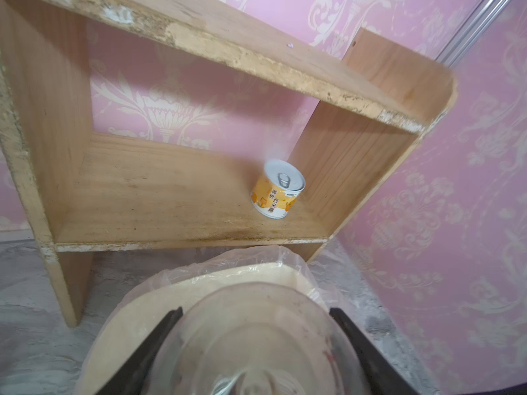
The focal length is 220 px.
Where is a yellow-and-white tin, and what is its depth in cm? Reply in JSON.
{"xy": [279, 185], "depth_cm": 33.6}
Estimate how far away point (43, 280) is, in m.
0.374
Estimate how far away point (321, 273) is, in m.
0.624
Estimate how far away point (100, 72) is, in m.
0.312
